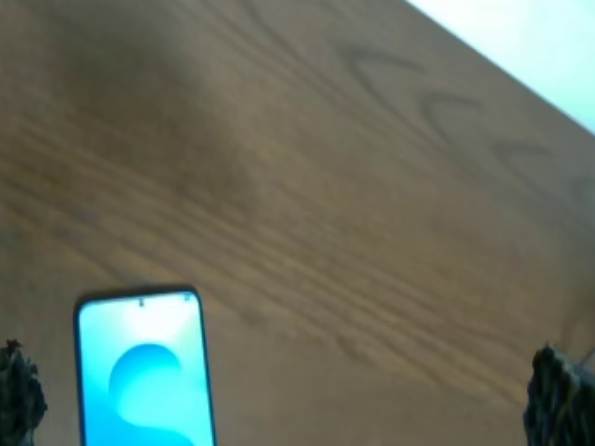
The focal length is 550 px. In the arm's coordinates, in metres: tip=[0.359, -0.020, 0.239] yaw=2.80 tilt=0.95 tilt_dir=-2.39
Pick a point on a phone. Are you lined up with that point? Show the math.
Phone: pixel (139, 328)
Going straight down, the gripper lands at: (37, 388)
Offset right in the picture ≈ 0.050 m
Offset up in the picture ≈ 0.034 m
Picture right, in the arm's axes = (cos(yaw), sin(yaw)) = (cos(2.80), sin(2.80)) = (-0.942, 0.335)
Picture up, in the arm's axes = (-sin(yaw), cos(yaw)) = (-0.335, -0.942)
Move = offset right * picture right + offset up * picture up = 0.050 * (-0.942, 0.335) + 0.034 * (-0.335, -0.942) = (-0.058, -0.015) m
New position = tip + move = (0.359, -0.020) + (-0.058, -0.015) = (0.301, -0.035) m
Distance to move = sqrt((-0.058)^2 + (-0.015)^2) = 0.060 m
Lined up (within 0.02 m)? 0.060 >= 0.02, so no
